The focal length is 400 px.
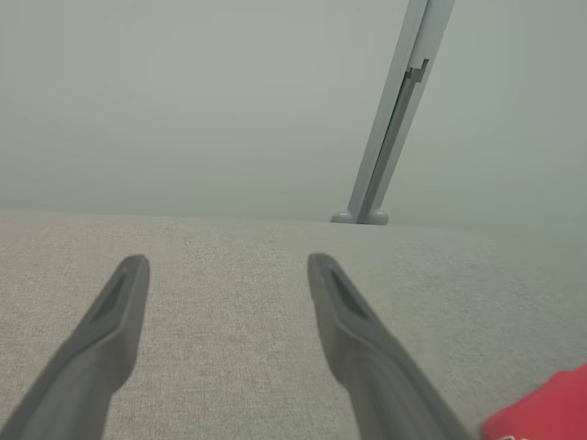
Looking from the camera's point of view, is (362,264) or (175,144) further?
(175,144)

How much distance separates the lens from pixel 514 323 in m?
0.300

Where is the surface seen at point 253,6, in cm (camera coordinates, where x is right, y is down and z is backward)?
(-5.3, -28.8, -54.5)

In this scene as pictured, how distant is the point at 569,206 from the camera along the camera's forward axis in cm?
89.1

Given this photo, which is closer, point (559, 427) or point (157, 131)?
point (559, 427)

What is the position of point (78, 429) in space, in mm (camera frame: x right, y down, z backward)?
(-34, 33, -58)

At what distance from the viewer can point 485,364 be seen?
0.838 ft

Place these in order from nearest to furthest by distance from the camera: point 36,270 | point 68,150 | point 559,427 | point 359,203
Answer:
1. point 559,427
2. point 36,270
3. point 68,150
4. point 359,203

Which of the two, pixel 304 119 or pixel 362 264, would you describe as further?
pixel 304 119

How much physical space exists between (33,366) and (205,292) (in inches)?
4.42

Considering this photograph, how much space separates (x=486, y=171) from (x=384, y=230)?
47.4 centimetres

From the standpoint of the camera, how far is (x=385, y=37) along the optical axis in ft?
2.039

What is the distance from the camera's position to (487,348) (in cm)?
27.0

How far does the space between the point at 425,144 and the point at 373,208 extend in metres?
0.141

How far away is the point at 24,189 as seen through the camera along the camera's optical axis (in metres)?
0.555

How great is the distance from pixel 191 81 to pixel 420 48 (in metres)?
0.356

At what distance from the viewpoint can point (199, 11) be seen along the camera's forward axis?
0.526 metres

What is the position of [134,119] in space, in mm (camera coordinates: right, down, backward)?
(-230, -147, -562)

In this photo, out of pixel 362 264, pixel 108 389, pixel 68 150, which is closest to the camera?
pixel 108 389

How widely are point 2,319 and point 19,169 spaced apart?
0.430 m

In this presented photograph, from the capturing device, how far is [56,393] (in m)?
0.059

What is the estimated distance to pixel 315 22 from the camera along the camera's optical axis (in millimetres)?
580

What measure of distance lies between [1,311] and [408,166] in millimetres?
679
